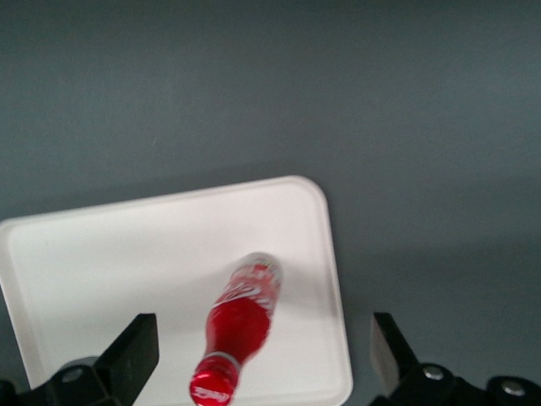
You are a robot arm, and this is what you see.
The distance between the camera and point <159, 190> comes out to 36.8 cm.
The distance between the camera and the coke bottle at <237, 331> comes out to 23.9 cm.
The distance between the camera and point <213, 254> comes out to 37.5 cm.
